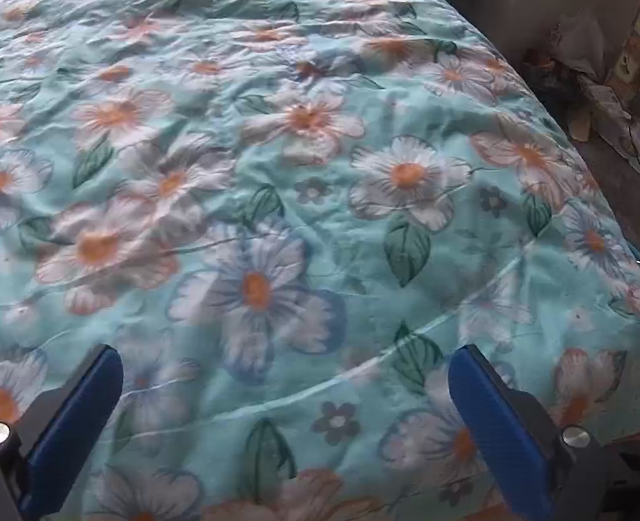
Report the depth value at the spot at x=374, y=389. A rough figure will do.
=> around 16 centimetres
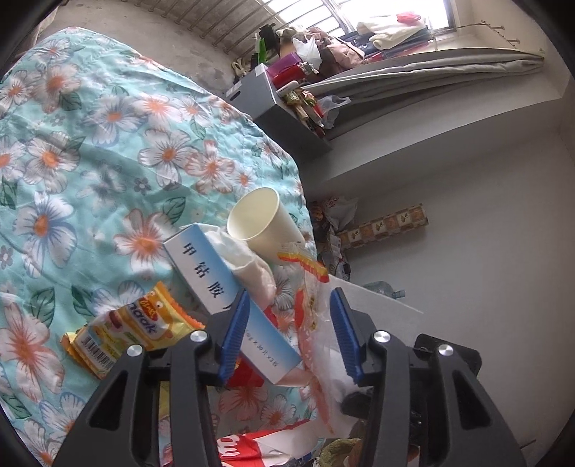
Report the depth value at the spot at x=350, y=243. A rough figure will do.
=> around 171 centimetres
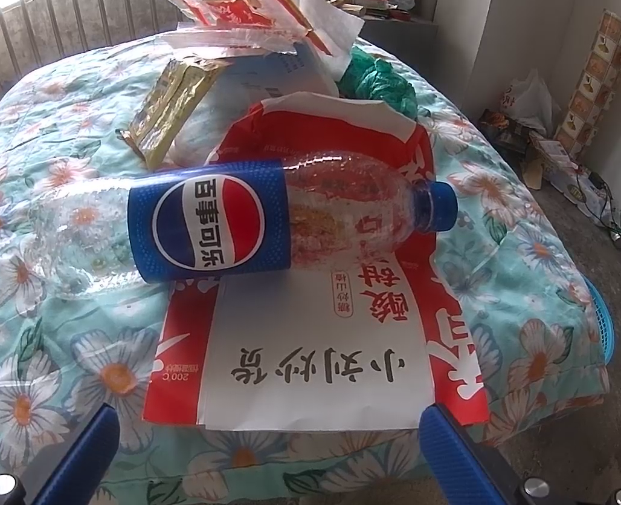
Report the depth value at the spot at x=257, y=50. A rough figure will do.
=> around 26 centimetres
